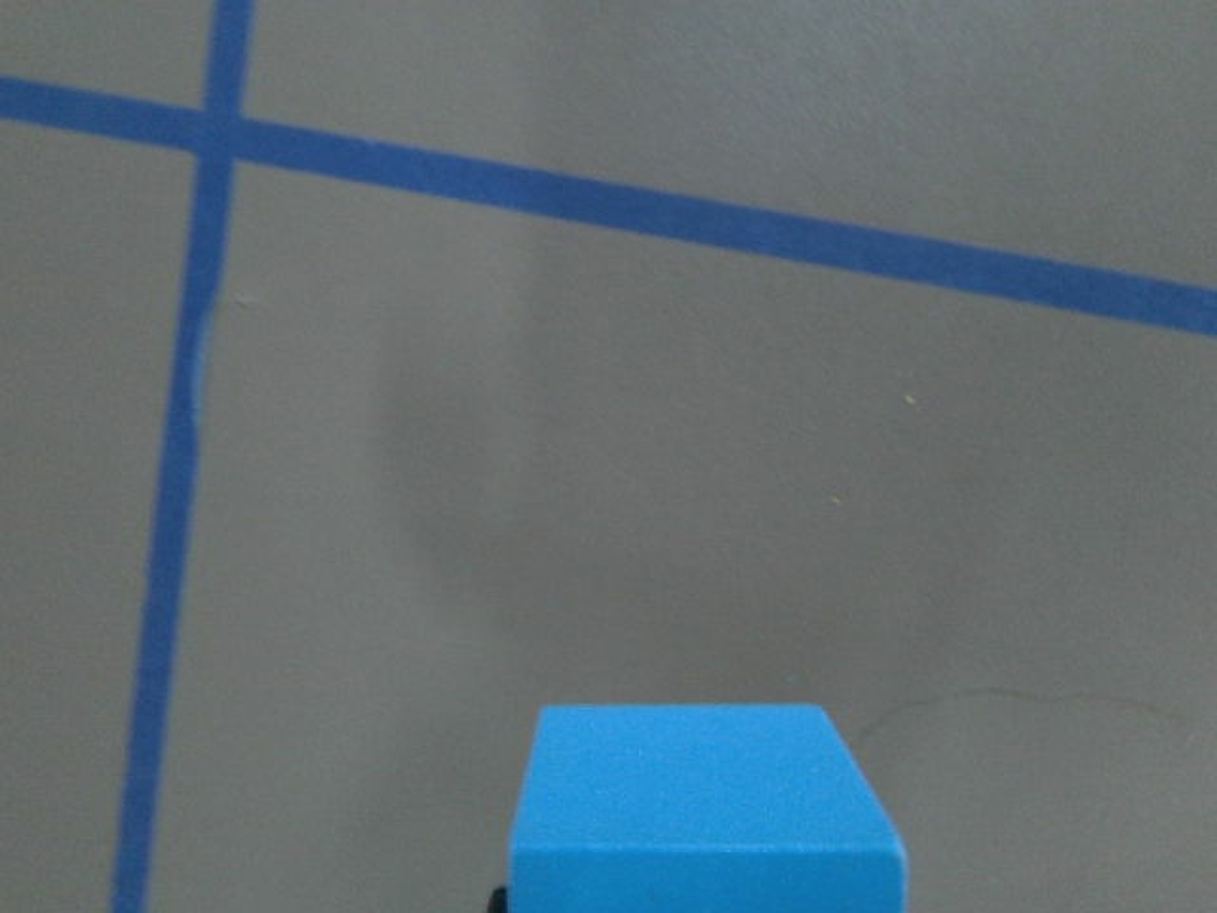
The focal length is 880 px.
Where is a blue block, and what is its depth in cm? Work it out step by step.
Position in the image: (660, 813)
Edges: (518, 809), (881, 809)
Apparent span = 881 - 518 = 363 px
Real span ≈ 4.9 cm
Distance = focal length · real span / apparent span = 880 · 4.9 / 363 = 11.9 cm
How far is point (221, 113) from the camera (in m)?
0.23
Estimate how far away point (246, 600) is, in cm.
23.5
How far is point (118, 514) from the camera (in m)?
0.24
